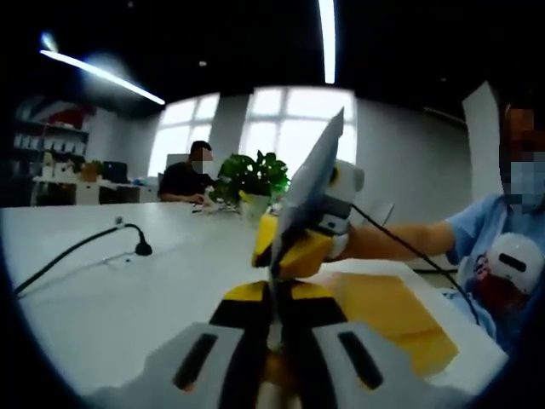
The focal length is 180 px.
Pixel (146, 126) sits 133 inches from the camera.
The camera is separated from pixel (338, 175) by 7 inches.
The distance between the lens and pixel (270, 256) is 3 inches.
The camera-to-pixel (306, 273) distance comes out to 4 inches.
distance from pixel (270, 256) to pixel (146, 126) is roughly 202 inches
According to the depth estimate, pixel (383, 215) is 38 inches from the camera.
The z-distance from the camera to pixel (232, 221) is 30 inches.
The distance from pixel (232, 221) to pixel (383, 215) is 35 inches.
